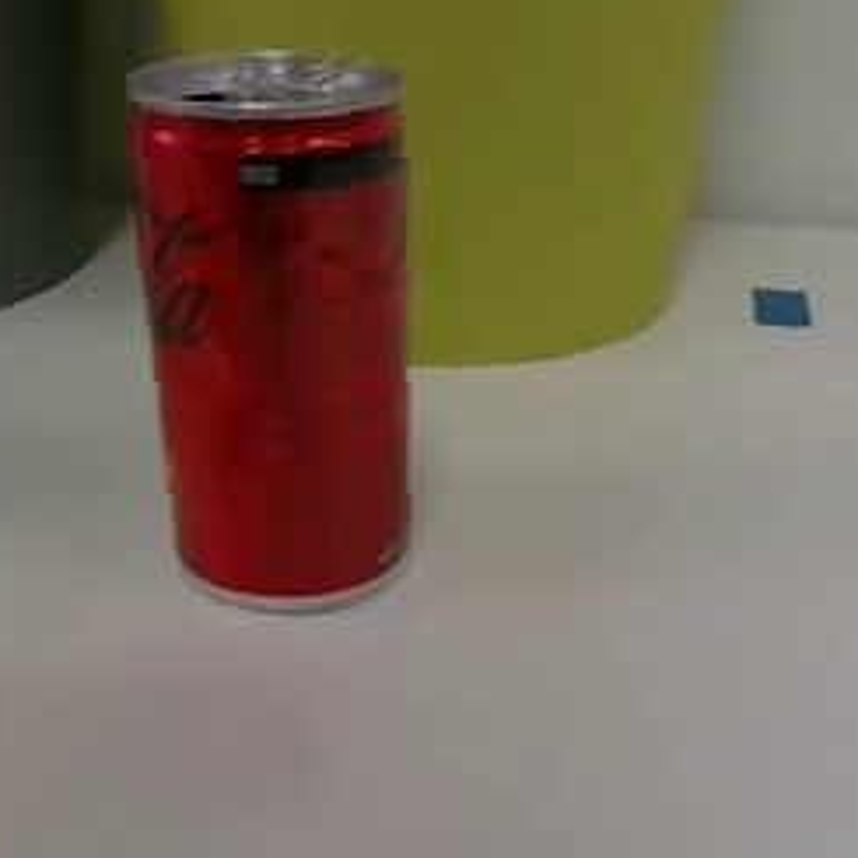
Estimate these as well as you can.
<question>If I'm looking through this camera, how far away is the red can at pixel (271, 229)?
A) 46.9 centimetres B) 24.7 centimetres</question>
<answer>B</answer>
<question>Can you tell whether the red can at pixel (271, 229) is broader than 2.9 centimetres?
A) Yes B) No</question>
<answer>A</answer>
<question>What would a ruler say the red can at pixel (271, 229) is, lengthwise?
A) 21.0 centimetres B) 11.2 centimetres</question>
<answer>B</answer>
